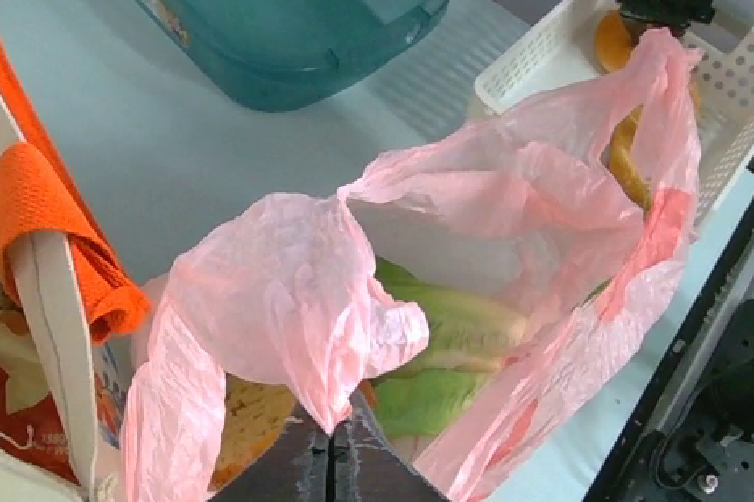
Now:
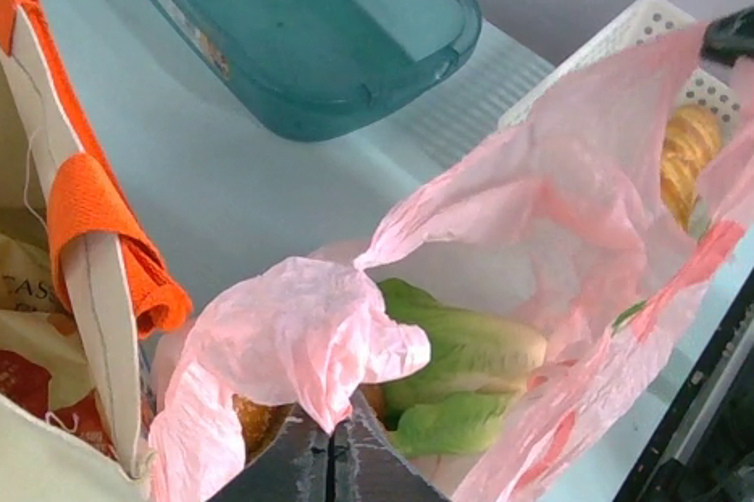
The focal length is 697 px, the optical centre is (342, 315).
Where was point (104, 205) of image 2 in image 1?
[48, 202]
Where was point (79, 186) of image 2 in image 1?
[21, 180]
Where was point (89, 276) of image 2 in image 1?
[38, 278]
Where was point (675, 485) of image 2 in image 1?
[659, 457]
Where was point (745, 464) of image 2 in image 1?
[727, 433]
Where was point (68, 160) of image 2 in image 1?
[8, 150]
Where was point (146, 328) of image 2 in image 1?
[100, 334]
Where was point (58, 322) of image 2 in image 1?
[12, 319]
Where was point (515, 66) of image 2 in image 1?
[490, 24]
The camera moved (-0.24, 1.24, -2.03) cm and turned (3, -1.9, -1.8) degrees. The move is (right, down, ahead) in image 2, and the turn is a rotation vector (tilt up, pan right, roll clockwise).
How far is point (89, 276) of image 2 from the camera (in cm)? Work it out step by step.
In image 1: (38, 278)
Lens distortion: small
With the camera's turn undone = (38, 278) rotated by (-3, 1.9, 1.8) degrees = (66, 306)
Parallax in y = 306 - 276 = 30 px
Pixels from centre = 306 - 315 = -9 px
Depth = (focal length · move down - pixels from centre · move ahead) / parallax = (697 · 1.24 - (-9) · (-2.03)) / 30 = (864.28 - 18.27) / 30 = 846.01 / 30 = 28.2 cm
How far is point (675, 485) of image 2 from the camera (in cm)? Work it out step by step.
In image 1: (659, 457)
Lens distortion: small
With the camera's turn undone = (659, 457) rotated by (-3, 1.9, 1.8) degrees = (686, 509)
Parallax in y = 509 - 485 = 24 px
Pixels from centre = 509 - 315 = 194 px
Depth = (focal length · move down - pixels from centre · move ahead) / parallax = (697 · 1.24 - 194 · (-2.03)) / 24 = (864.28 - (-393.82)) / 24 = 1258.1 / 24 = 52.4 cm
